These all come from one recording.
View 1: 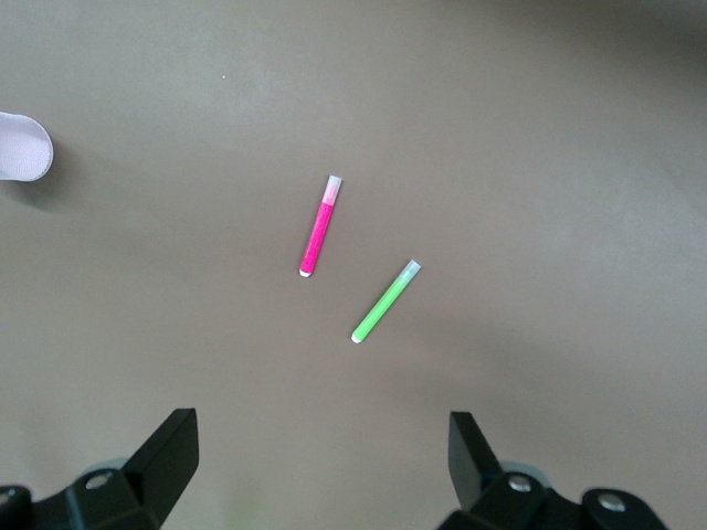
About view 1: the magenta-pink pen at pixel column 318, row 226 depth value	54.2 cm.
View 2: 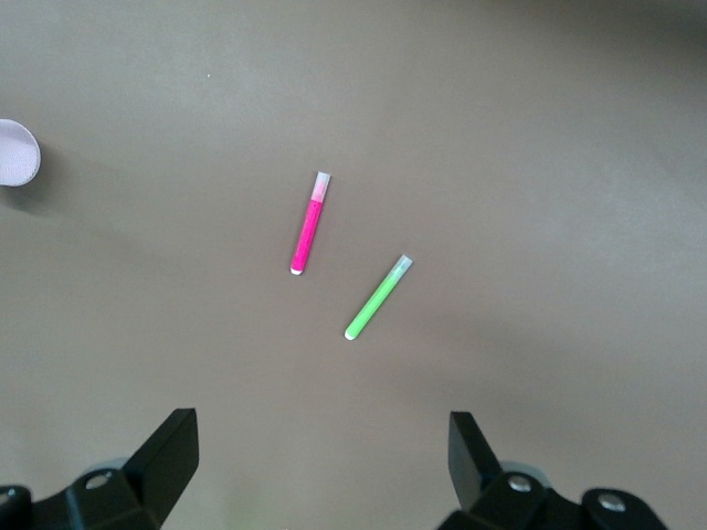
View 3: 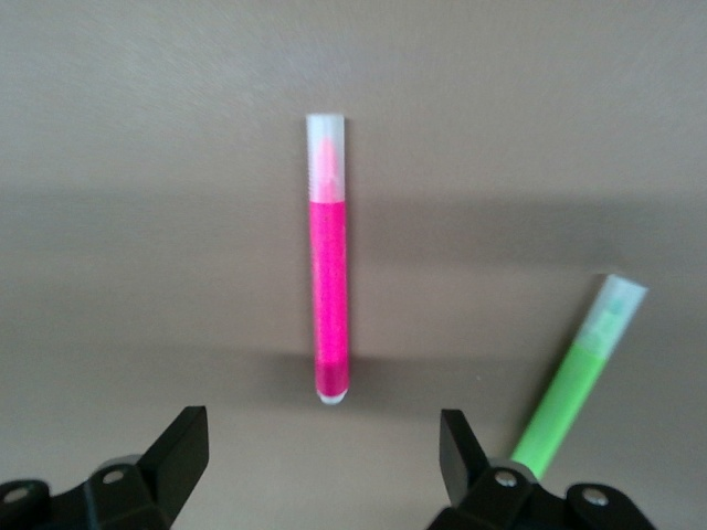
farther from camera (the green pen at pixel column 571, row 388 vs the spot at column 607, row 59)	The green pen at pixel column 571, row 388.
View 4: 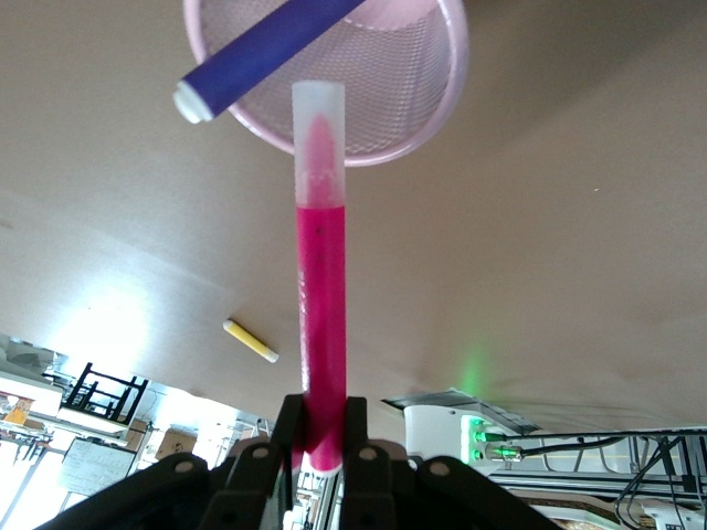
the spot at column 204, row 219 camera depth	40.9 cm.
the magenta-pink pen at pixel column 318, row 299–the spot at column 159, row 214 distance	34.4 cm.
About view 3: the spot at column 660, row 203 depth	18.1 cm.
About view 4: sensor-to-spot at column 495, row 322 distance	46.4 cm.
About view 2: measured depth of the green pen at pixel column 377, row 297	55.0 cm.
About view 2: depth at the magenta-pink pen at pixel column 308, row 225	53.9 cm.
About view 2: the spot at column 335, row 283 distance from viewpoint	55.8 cm.
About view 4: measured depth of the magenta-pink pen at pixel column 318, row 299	13.5 cm.
